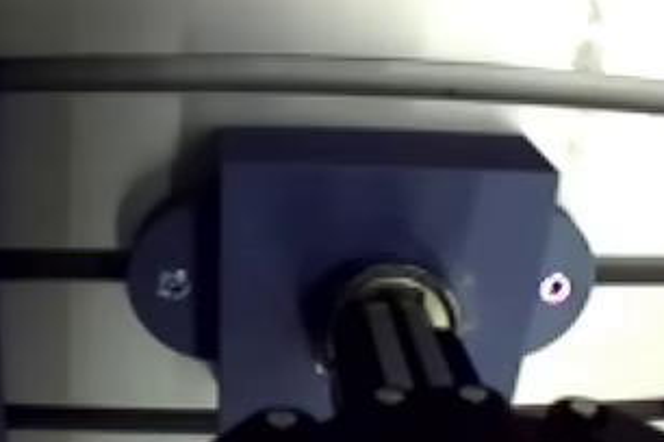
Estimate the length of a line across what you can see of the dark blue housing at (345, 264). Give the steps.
Physical size ≈ 11.6 cm
Edges: (128, 288), (585, 239)
Size in the image = √((585 - 128)² + (288 - 239)²) = 460 px
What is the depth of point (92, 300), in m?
0.214
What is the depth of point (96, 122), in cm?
19.2
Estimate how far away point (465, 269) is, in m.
0.184
